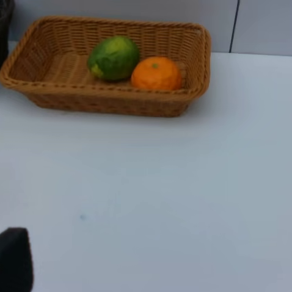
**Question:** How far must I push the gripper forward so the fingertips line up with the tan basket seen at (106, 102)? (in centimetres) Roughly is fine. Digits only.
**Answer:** 42

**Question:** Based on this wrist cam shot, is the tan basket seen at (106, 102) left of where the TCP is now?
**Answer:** yes

